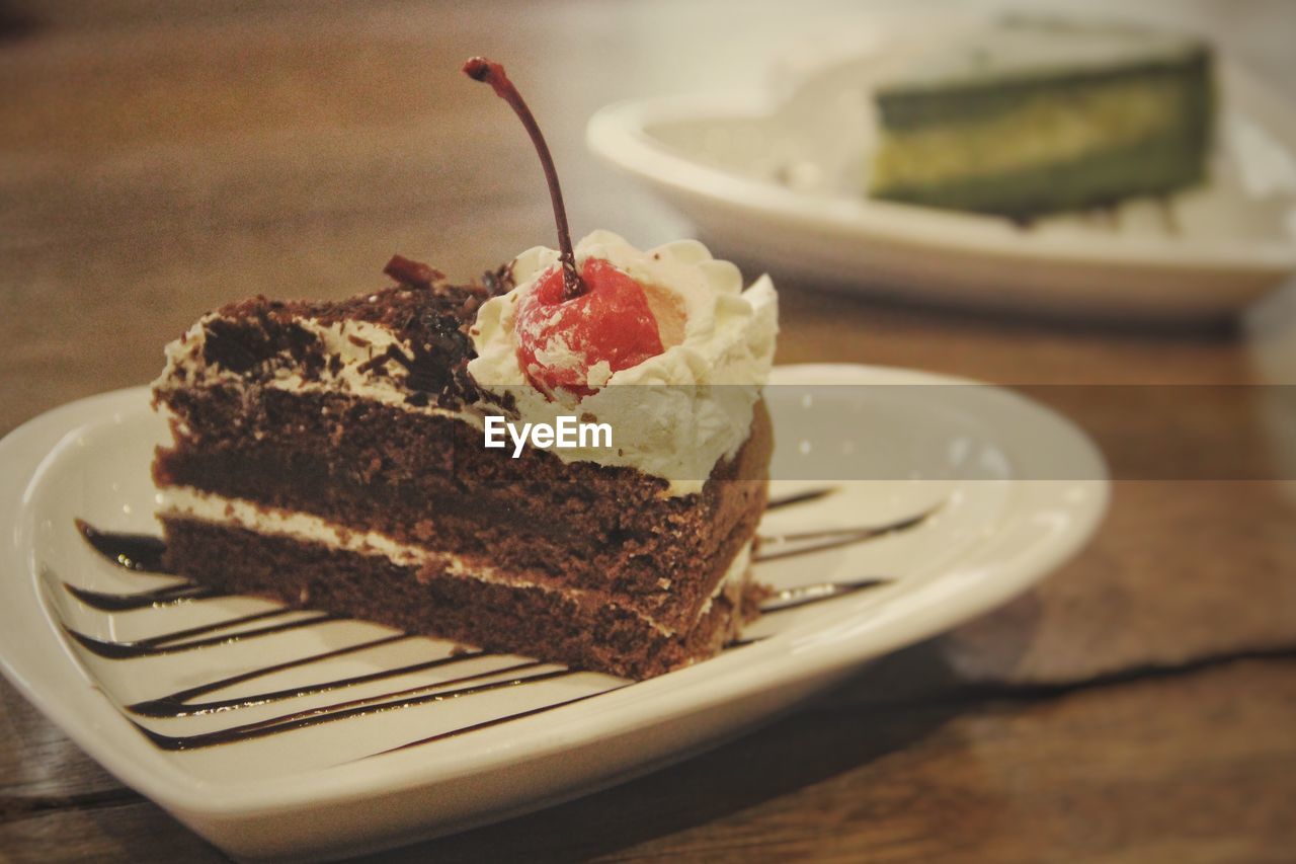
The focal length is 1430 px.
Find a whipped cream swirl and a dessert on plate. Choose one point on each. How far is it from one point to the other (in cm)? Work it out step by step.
Whipped cream swirl: at (665, 384), depth: about 22.4 cm
Dessert on plate: at (459, 513), depth: about 25.5 cm
Offset across the image: about 4.2 cm
Depth offset = 25.5 - 22.4 = 3.1 cm
Straight-line distance = sqrt(offset across the image^2 + depth offset^2) = sqrt(4.2^2 + 3.1^2) = 5.2 cm
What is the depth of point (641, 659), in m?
0.25
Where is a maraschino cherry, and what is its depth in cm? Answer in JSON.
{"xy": [573, 296], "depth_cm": 22.1}
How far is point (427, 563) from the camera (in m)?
0.26
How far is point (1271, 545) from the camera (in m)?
0.33
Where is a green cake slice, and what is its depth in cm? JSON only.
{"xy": [1045, 119], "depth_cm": 35.8}
